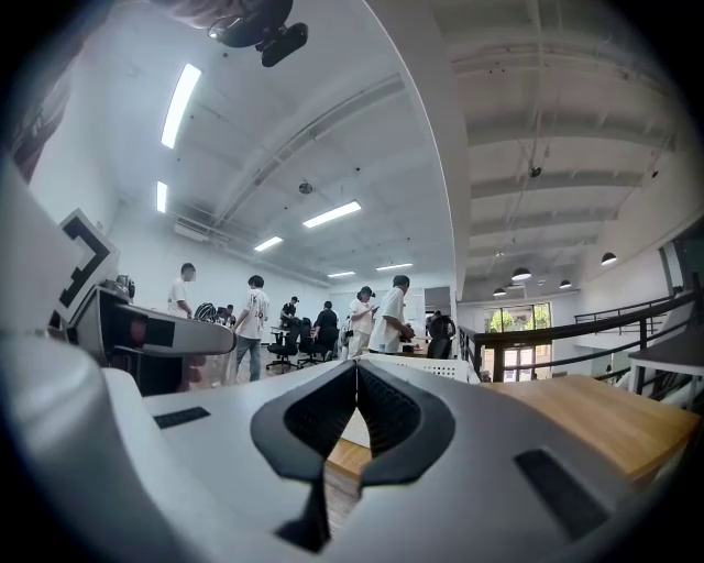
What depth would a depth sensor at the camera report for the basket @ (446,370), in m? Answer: 0.5
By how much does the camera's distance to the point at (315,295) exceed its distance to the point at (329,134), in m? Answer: 4.7
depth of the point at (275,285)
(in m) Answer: 5.6
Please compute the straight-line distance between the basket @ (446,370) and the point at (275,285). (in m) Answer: 6.0
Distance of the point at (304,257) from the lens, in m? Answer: 6.2
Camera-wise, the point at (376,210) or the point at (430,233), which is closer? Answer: point at (376,210)
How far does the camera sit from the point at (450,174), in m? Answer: 1.0
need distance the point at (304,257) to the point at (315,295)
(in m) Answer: 1.6
